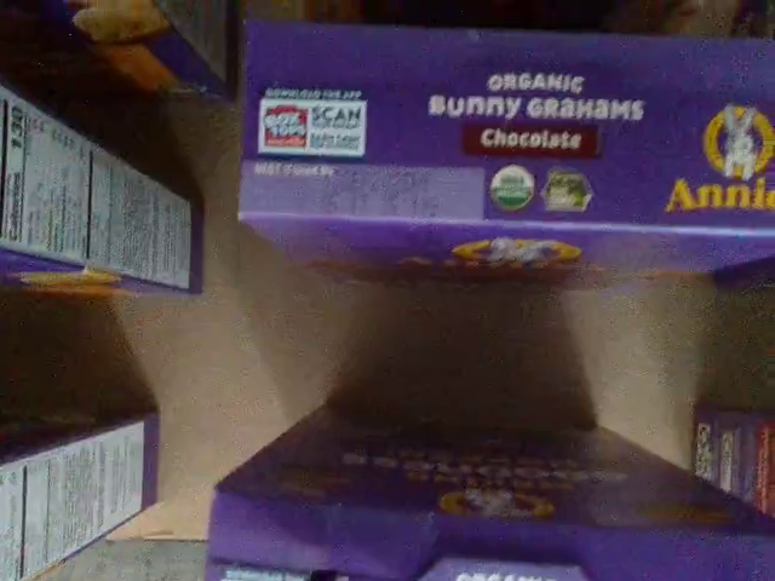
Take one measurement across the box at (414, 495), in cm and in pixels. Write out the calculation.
True size ~ 13.7 cm
Opposite edges: (216, 495), (728, 495)
Size in the image = 728 - 216 = 512 px
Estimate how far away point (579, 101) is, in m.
0.167
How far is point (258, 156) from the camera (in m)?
0.168
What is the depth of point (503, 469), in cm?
22.5
